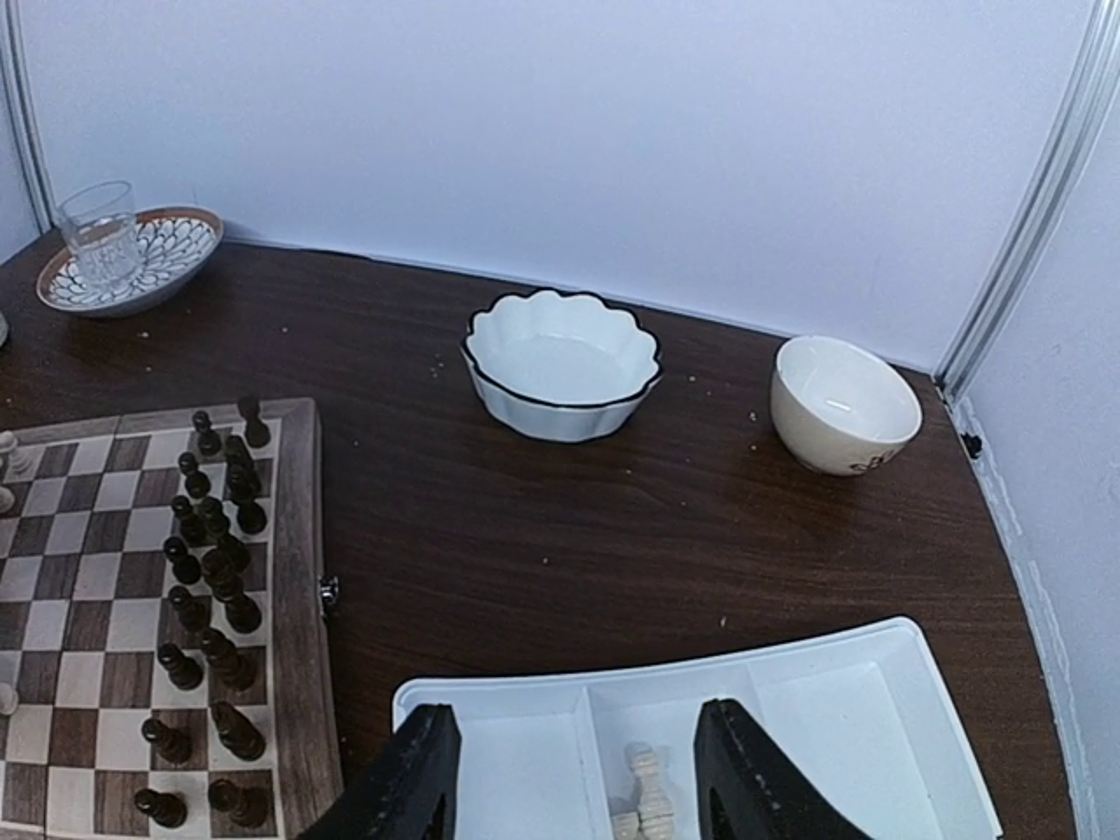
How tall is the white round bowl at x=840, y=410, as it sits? 6.5 centimeters
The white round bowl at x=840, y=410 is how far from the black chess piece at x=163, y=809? 48.9 centimeters
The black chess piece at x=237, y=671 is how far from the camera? 22.0 centimeters
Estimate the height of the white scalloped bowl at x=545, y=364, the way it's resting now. 4.4 centimeters
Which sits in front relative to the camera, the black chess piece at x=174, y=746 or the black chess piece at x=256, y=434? the black chess piece at x=174, y=746
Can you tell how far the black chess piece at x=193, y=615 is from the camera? 23.3 centimeters
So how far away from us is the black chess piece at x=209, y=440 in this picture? 31.4 centimeters
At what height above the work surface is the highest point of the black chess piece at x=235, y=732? 6.1 centimeters
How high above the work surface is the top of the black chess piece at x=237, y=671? 5.9 centimeters
